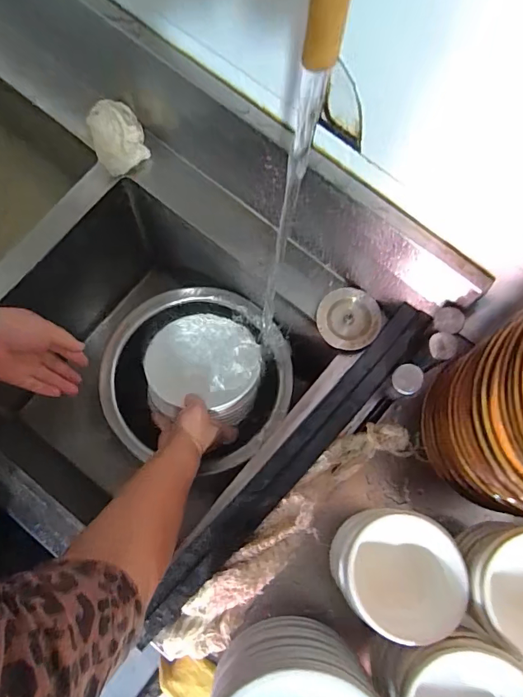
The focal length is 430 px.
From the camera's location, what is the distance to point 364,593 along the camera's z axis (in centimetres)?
37.8

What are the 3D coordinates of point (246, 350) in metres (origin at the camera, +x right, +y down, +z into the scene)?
(-0.028, 0.019, 0.685)

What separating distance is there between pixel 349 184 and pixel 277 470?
0.326 m

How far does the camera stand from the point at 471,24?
377 millimetres

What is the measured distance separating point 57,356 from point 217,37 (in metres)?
0.418

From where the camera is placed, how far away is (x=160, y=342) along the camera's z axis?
27.14 inches

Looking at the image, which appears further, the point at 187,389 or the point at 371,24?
the point at 187,389

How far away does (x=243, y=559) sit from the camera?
0.461 meters

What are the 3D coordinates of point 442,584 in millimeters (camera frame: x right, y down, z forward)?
(164, 223, 368)

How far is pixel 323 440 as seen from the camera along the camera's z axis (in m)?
0.491

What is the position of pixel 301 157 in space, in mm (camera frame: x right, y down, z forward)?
(38, -193, 524)

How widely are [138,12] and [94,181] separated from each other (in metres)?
0.200

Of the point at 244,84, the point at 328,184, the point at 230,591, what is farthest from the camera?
the point at 244,84

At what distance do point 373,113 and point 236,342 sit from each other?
1.122 feet

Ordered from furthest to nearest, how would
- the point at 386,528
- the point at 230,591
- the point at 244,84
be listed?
the point at 244,84
the point at 230,591
the point at 386,528

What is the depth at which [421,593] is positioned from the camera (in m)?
0.368

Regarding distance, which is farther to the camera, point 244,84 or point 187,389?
point 187,389

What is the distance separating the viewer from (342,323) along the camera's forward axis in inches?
23.64

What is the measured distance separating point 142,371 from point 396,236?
404mm

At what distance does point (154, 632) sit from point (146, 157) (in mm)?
635

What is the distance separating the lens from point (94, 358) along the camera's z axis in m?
0.844

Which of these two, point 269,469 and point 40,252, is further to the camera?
point 40,252

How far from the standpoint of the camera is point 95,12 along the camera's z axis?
0.620 m
